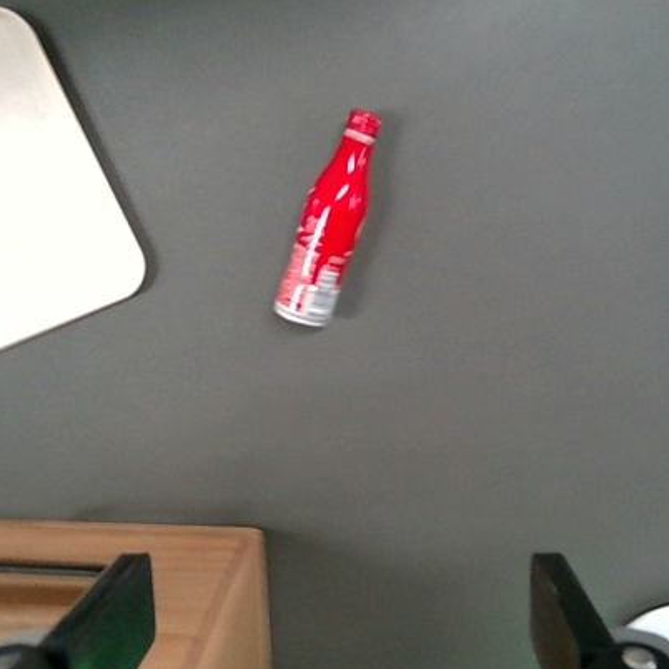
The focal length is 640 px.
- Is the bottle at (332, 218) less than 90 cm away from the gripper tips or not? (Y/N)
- Y
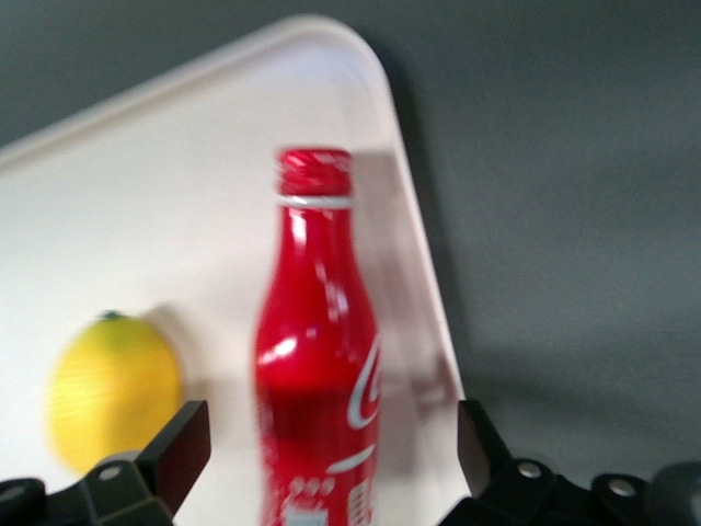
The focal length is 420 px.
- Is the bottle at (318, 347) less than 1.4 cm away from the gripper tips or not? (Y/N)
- N
